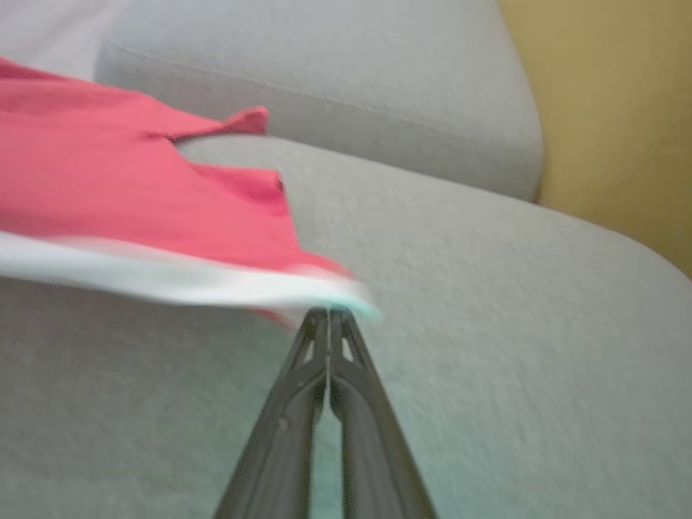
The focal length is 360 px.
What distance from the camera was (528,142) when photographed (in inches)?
17.59

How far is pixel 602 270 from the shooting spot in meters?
0.278

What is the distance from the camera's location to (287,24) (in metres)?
0.423

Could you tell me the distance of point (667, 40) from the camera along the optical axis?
0.355 meters

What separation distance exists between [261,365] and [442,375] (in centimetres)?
8.8

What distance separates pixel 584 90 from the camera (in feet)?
1.484

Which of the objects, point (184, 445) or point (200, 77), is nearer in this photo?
point (184, 445)

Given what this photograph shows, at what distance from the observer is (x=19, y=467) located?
106 mm

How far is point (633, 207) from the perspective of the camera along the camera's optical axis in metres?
0.397

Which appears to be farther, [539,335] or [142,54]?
[142,54]

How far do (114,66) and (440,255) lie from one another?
15.76 inches

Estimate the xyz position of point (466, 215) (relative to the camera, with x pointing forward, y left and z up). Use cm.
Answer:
(27.3, -8.9, 3.2)

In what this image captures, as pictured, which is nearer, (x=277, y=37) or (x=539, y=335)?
(x=539, y=335)

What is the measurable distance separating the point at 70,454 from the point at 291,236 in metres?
0.130

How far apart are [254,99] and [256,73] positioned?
27 millimetres

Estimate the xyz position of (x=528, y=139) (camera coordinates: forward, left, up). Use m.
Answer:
(0.448, -0.219, 0.143)

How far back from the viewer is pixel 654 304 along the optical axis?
0.271 metres

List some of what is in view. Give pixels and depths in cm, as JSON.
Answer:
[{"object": "garment", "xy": [78, 188], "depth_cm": 16.6}]
